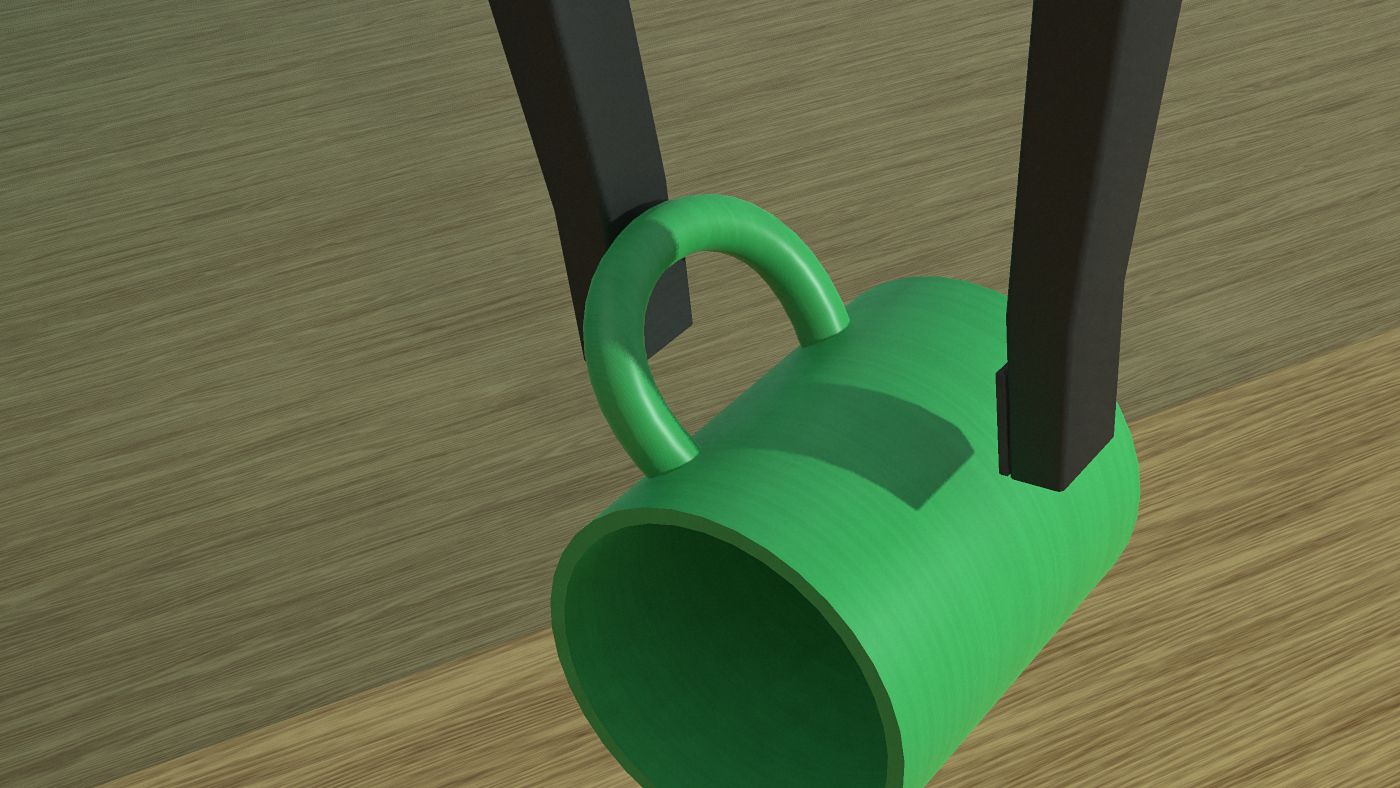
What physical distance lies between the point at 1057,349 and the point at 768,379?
71 mm

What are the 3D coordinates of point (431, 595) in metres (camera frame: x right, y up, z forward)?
(-0.241, -0.181, 2.030)

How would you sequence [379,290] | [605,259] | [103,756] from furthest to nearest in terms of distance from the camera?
[379,290]
[103,756]
[605,259]

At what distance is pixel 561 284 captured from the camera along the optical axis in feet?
8.603

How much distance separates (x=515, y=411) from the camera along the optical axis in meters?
2.342

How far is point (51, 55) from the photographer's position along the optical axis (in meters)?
3.506

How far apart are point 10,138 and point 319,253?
2.269 ft

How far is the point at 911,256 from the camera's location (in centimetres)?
263.7

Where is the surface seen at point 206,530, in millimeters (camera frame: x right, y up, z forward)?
(-471, -130, 2158)

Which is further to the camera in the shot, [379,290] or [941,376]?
[379,290]

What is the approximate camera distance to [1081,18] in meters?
0.305

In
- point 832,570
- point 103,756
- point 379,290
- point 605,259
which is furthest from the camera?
point 379,290

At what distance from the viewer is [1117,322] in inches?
13.72

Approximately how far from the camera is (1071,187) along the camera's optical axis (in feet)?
1.052

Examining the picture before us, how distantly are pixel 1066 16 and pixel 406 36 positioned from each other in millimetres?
3261

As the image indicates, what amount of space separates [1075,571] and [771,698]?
61 millimetres

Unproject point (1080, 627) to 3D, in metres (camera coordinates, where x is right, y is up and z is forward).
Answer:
(0.138, -0.085, 0.822)

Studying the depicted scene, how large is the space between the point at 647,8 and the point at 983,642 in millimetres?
3248

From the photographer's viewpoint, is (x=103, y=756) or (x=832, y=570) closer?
(x=832, y=570)

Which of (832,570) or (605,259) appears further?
(605,259)

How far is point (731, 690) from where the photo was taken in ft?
1.347

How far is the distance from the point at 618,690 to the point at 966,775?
373 mm

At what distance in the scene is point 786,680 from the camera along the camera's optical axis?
16.39 inches
